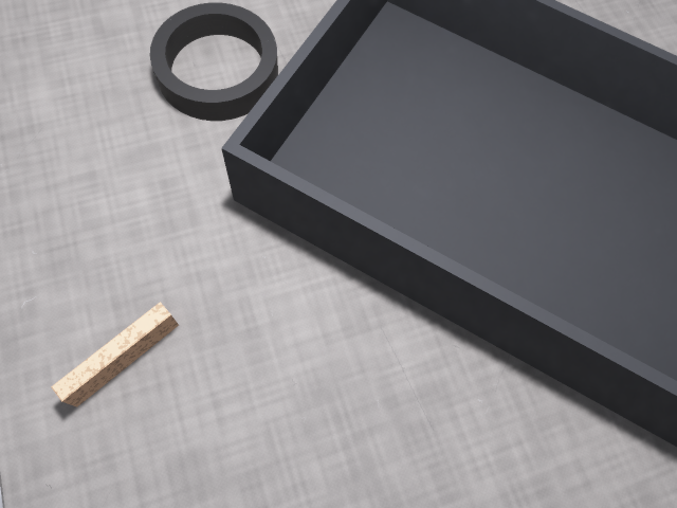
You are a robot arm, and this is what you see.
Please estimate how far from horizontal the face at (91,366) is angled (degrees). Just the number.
0
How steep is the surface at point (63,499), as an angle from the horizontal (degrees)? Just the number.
0
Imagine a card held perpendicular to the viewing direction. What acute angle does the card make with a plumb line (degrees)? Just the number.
68
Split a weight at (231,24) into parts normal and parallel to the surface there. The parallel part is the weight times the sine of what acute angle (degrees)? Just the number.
90
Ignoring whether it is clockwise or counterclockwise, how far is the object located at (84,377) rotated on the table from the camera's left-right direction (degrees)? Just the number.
43
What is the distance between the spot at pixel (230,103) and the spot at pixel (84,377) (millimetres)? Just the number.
223
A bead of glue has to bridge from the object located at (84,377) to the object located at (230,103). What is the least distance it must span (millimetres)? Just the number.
160
